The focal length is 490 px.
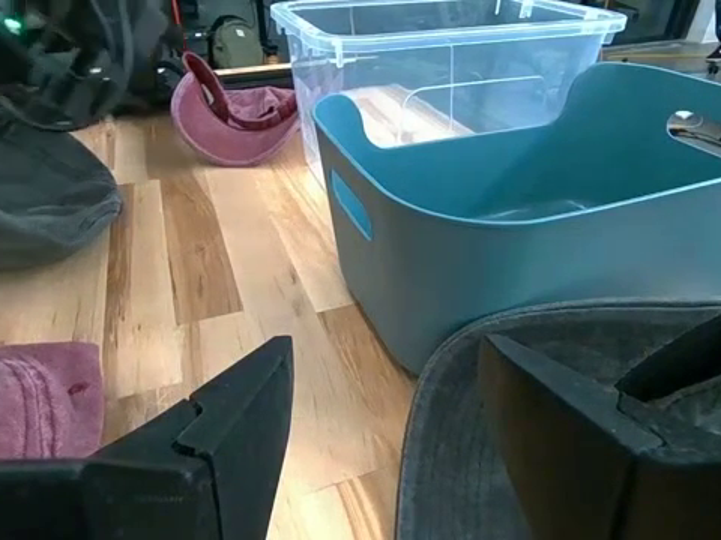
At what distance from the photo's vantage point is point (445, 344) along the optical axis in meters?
0.227

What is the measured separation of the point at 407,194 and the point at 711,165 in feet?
0.687

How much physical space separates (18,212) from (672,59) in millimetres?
4316

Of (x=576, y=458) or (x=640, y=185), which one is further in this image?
(x=640, y=185)

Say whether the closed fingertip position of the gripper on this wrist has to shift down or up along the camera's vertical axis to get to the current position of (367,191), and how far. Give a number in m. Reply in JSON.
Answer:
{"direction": "up", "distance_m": 0.054}

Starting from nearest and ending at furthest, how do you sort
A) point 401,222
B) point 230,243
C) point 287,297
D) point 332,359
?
point 401,222 → point 332,359 → point 287,297 → point 230,243

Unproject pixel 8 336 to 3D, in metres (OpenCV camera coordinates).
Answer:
(-0.224, 0.042, 0.299)

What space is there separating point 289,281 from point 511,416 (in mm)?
274

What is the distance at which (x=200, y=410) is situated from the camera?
6.9 cm

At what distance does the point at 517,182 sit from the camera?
0.412m

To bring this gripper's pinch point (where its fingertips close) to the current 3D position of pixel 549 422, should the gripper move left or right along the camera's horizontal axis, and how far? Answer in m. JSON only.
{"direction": "right", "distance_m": 0.023}

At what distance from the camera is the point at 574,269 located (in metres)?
0.216

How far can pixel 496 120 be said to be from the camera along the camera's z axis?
395 millimetres

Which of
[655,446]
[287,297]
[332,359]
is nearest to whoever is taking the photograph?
[655,446]

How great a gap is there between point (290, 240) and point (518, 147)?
0.199 metres

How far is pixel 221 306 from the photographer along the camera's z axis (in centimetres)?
32.7

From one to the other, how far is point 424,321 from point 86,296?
243 millimetres

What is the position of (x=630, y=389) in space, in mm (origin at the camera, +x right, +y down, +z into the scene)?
(113, 50, 206)

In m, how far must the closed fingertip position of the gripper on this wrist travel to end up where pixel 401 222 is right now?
0.102

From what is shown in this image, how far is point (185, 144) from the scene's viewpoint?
0.554 metres

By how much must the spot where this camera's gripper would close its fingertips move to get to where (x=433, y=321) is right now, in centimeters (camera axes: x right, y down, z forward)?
(2.7, 0.6, 12.3)

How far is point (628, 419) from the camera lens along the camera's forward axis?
68 millimetres

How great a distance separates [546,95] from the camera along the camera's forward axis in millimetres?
392

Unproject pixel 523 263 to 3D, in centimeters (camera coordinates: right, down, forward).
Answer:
(6.6, -0.3, 20.1)

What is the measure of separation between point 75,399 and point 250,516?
0.552 ft

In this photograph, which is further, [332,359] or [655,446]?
[332,359]

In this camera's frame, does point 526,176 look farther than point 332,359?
Yes
